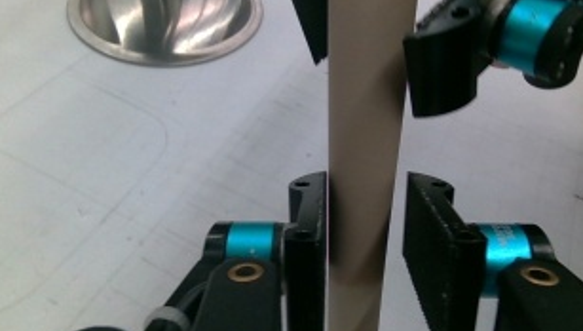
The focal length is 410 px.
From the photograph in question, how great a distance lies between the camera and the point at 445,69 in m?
0.092

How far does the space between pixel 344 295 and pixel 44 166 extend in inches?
8.54

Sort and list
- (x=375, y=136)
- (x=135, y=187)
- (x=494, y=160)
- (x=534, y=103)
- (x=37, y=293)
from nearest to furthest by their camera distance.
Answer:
(x=375, y=136)
(x=37, y=293)
(x=135, y=187)
(x=494, y=160)
(x=534, y=103)

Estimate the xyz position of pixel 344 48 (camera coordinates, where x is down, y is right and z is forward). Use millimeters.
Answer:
(-24, 11, 87)

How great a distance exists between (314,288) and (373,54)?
48 mm

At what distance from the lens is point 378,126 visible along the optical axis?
0.087 metres

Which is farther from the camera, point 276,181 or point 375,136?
point 276,181

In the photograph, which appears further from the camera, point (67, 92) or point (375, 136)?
point (67, 92)

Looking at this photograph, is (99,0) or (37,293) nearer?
(37,293)

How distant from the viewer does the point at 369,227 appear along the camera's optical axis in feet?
0.295

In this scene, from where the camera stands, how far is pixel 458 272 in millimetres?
67

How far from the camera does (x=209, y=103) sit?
28.8 centimetres

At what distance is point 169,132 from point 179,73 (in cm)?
5.6

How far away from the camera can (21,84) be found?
284 millimetres

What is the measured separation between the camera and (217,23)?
0.333 m

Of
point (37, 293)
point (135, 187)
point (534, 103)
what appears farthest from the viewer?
point (534, 103)

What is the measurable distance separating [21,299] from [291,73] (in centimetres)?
21.5

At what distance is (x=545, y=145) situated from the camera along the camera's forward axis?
291 millimetres

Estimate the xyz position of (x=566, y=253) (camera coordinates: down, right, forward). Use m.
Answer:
(0.054, 0.169, 0.236)

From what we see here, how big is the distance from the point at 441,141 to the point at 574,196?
0.097 metres

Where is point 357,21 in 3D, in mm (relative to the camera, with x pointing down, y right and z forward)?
(-29, 14, 85)

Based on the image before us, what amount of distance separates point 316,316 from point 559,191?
10.26 inches

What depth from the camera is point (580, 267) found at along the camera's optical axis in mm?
230
